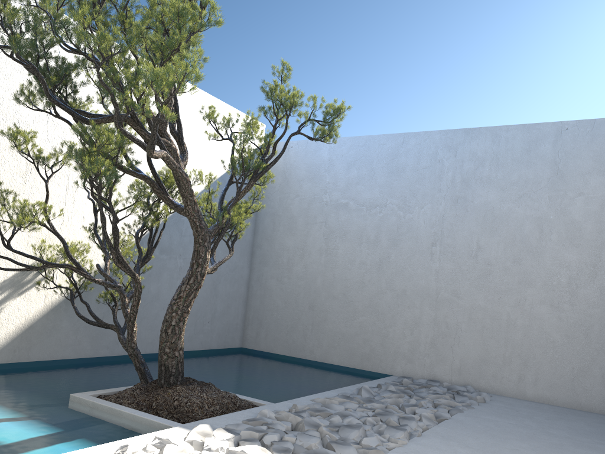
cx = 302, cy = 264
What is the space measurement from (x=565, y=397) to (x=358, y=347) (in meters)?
2.17

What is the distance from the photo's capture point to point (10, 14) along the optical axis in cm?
269

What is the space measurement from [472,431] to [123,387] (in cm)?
252

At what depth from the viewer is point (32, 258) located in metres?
3.69

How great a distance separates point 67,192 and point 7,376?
1.63 meters

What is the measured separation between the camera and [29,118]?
4.32 meters

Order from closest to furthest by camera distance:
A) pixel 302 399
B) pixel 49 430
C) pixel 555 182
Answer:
pixel 49 430 < pixel 302 399 < pixel 555 182

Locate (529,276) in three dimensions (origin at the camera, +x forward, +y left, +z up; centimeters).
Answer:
(517, -225, -12)

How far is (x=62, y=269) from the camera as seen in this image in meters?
4.66

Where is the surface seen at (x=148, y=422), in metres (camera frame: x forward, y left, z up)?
(3.11, 0.92, -0.94)

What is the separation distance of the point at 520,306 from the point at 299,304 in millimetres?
2583

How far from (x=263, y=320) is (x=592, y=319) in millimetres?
3749

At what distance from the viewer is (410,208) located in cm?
588

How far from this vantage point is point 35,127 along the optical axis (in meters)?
4.36

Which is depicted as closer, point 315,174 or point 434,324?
point 434,324

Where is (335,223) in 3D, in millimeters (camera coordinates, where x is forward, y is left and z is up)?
(6362, -406, 508)

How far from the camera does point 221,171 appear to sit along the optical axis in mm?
6371

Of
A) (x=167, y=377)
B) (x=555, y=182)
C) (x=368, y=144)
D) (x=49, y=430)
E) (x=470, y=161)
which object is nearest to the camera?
(x=49, y=430)

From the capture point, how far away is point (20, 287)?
4344 mm

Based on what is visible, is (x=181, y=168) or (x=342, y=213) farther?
(x=342, y=213)

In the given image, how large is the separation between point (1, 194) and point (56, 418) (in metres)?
1.74

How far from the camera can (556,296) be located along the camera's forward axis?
198 inches
